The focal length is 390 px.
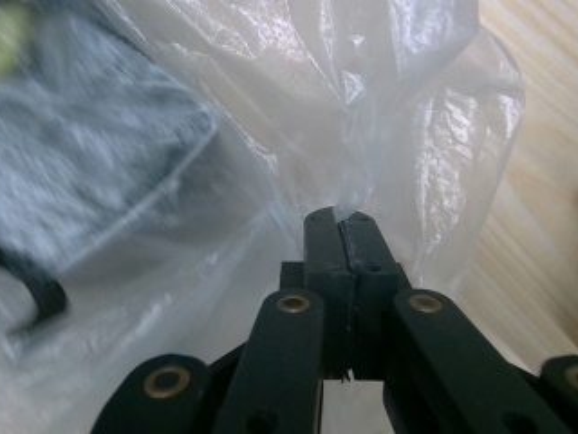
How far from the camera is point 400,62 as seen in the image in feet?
0.407

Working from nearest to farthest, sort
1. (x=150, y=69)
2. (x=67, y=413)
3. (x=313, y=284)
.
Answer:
1. (x=313, y=284)
2. (x=67, y=413)
3. (x=150, y=69)

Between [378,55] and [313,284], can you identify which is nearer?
[313,284]

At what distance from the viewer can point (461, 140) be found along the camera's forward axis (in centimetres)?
12.0

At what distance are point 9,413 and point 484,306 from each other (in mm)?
140

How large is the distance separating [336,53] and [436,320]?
0.296ft

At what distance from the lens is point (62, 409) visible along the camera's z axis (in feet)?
0.331

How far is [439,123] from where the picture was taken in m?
0.121

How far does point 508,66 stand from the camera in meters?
0.138

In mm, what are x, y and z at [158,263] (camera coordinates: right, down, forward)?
(-37, 13, 112)

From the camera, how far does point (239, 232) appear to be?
117 mm

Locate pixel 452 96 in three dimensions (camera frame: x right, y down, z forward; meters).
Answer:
(0.053, -0.039, 0.124)

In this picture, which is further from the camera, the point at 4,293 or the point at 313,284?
the point at 4,293

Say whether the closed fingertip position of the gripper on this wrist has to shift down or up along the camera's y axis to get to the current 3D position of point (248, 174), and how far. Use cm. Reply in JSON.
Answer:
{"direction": "up", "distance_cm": 1.9}

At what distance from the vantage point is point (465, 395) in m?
0.050

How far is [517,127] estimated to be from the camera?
0.435ft

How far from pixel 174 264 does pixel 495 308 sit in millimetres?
104

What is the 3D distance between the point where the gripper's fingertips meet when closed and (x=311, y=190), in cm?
1.6

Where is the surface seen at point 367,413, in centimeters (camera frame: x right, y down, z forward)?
(2.1, 5.2, 10.3)

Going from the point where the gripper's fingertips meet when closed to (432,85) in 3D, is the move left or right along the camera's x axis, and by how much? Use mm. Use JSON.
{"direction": "right", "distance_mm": 34}

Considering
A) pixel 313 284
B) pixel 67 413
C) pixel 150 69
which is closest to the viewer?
pixel 313 284

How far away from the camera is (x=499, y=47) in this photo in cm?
13.7

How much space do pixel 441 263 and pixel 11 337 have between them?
118 mm

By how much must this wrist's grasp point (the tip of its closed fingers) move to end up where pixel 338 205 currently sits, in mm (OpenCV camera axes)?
(2, -10, 3)

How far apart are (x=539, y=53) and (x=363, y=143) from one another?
0.083m

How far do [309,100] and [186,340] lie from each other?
0.252ft

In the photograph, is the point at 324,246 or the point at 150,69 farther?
the point at 150,69
